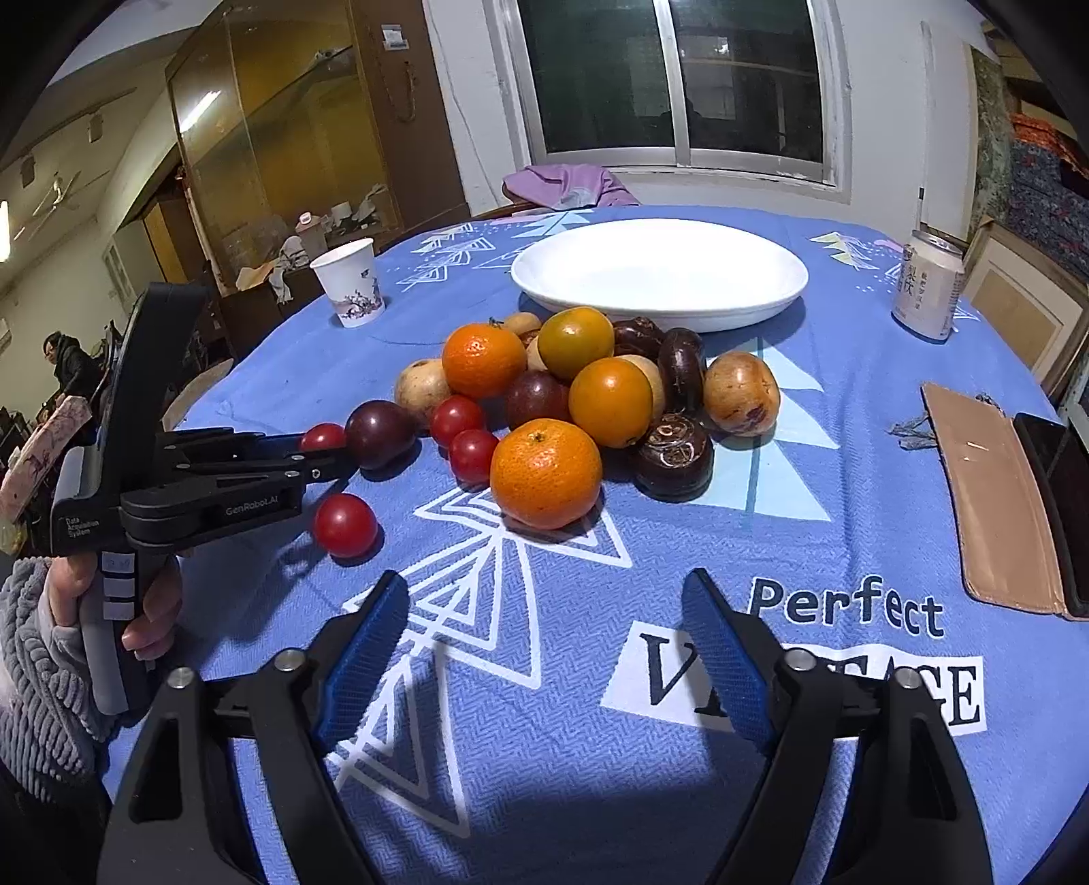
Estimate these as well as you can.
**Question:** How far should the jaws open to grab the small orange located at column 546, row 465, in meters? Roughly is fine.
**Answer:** 0.04 meters

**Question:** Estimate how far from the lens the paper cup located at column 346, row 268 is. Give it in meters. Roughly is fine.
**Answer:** Depth: 0.35 meters.

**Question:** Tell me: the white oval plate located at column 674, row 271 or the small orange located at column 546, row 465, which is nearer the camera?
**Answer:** Pretty sure it's the small orange.

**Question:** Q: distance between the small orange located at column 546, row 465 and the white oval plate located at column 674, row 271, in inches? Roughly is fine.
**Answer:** Just about 12 inches.

